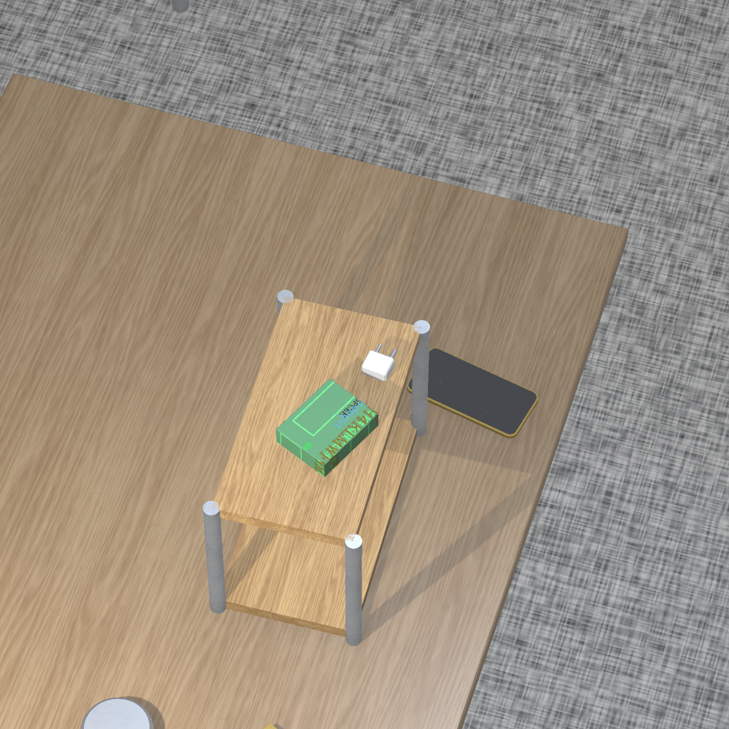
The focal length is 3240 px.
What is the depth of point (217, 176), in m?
4.298
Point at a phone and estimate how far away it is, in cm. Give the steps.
Position in the image: (477, 394)
Edges: (428, 373), (527, 418)
Apparent size = √((527 - 428)² + (418 - 373)²) = 109 px
Real size ≈ 14.0 cm
Distance from the camera = focal length × real size / apparent size = 3240 × 14.0 / 109 = 416.1 cm
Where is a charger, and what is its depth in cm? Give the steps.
Position in the image: (378, 364)
Edges: (366, 357), (393, 367)
Apparent size = √((393 - 366)² + (367 - 357)²) = 29 px
Real size ≈ 3.4 cm
Distance from the camera = focal length × real size / apparent size = 3240 × 3.4 / 29 = 379.9 cm
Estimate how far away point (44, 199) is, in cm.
427.5
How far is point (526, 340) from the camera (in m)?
4.150
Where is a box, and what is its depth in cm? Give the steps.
Position in the image: (326, 427)
Edges: (297, 456), (357, 398)
Apparent size = √((357 - 297)² + (456 - 398)²) = 83 px
Real size ≈ 10.1 cm
Distance from the camera = focal length × real size / apparent size = 3240 × 10.1 / 83 = 394.3 cm
